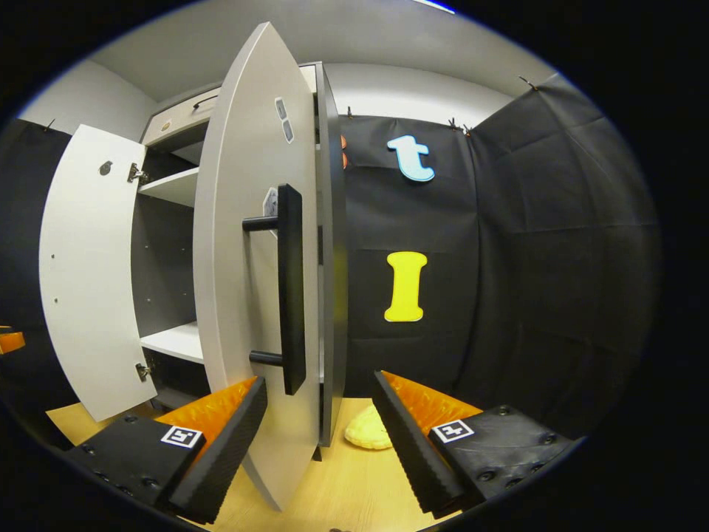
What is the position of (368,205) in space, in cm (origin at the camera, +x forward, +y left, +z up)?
(93.2, -6.1, 27.6)

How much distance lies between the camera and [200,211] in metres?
0.099

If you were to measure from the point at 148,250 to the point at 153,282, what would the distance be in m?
0.102

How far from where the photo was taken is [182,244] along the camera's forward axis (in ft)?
1.969

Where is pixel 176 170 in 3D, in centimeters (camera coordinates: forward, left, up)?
(53.0, 54.6, 35.9)

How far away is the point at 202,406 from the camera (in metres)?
0.079

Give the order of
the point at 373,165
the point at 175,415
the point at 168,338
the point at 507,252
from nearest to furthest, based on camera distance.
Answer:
the point at 175,415
the point at 168,338
the point at 507,252
the point at 373,165

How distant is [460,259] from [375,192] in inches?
19.04

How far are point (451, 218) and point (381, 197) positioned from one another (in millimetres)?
326

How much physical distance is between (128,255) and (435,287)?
105.6cm

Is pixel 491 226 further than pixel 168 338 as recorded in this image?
Yes

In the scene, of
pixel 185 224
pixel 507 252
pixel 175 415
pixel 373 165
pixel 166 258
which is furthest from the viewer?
pixel 373 165

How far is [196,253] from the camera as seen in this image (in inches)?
3.88

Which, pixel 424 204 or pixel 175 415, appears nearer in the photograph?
pixel 175 415

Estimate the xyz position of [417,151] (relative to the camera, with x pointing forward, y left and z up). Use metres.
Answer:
(0.953, -0.317, 0.598)

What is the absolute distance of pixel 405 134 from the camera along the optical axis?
0.964 m

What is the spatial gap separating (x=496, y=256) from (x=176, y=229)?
120.9 centimetres

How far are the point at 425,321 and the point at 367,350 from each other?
279mm

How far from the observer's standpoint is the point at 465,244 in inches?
37.85

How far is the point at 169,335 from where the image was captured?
0.461 m

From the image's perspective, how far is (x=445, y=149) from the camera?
979 mm

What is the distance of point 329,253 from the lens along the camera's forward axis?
335 mm

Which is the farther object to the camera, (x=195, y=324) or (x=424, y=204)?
(x=424, y=204)
